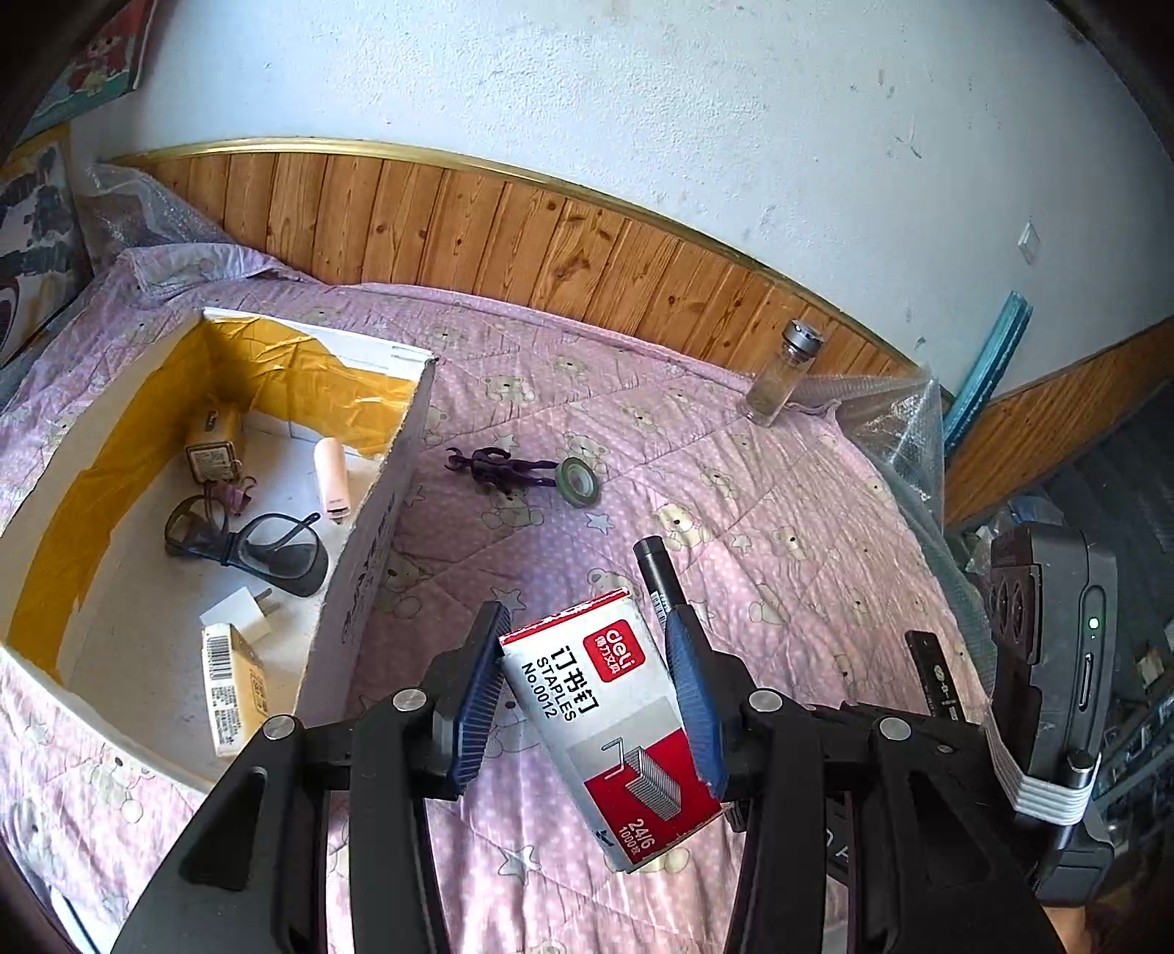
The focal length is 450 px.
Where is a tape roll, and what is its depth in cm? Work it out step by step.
Location: (577, 481)
Edge pixels: (558, 465), (595, 502)
Apparent span = sqrt((595 - 558)^2 + (502 - 465)^2) = 52 px
Actual span ≈ 5.0 cm
Distance from the camera = focal length * actual span / apparent span = 450 * 5.0 / 52 = 43.3 cm
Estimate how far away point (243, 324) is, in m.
0.26
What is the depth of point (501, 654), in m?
0.10
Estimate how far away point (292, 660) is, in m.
0.23
